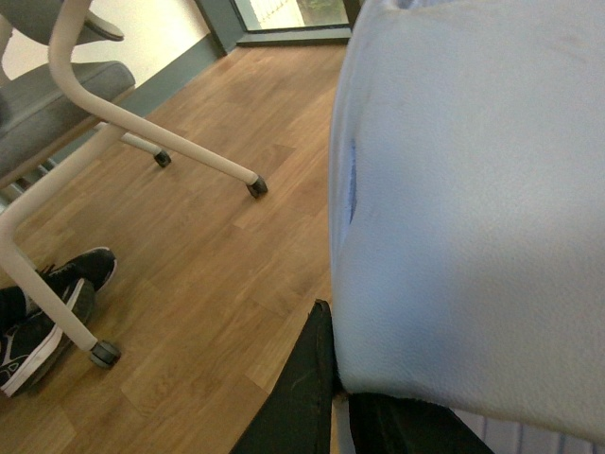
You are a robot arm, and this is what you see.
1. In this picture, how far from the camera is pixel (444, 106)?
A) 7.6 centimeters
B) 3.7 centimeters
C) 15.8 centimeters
A) 7.6 centimeters
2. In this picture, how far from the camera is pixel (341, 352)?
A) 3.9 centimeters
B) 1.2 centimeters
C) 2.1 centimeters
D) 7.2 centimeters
D) 7.2 centimeters
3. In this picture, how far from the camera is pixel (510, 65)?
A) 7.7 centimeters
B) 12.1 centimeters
A) 7.7 centimeters
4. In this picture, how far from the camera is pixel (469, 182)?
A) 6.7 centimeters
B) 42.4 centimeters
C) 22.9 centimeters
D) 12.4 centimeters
A) 6.7 centimeters
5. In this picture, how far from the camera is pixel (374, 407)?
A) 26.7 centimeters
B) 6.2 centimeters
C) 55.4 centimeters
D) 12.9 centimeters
B) 6.2 centimeters
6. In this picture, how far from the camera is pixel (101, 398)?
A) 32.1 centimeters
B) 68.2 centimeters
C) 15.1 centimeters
B) 68.2 centimeters
